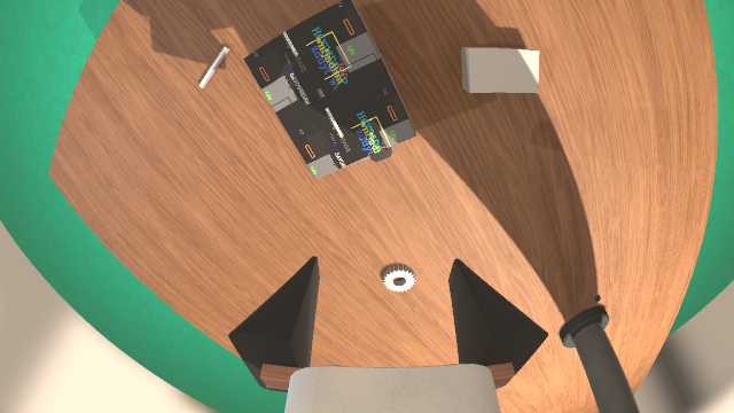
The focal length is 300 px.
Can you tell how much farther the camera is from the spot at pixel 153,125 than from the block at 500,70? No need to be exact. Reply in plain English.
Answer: The spot at pixel 153,125 is more remote from the camera than the block at 500,70 by 0.05 m.
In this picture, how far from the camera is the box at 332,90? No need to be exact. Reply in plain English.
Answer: The distance from the camera to the box at 332,90 comes out to 0.15 m.
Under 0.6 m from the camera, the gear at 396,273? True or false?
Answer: true
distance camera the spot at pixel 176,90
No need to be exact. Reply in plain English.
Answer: Looking through the camera, the spot at pixel 176,90 is about 0.21 m away.
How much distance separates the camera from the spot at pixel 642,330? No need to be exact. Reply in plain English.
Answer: The spot at pixel 642,330 sits 0.41 m from the camera.
